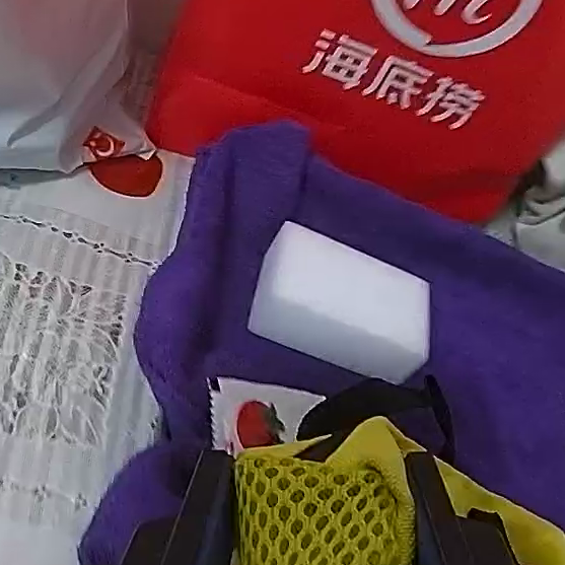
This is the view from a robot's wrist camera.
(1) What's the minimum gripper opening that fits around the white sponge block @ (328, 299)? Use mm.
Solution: 54 mm
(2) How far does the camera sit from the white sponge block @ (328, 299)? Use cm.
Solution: 27.5 cm
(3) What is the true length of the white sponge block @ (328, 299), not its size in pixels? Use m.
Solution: 0.085 m
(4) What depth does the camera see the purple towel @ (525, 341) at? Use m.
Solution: 0.371 m
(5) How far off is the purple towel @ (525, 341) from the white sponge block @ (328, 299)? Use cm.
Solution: 15.9 cm
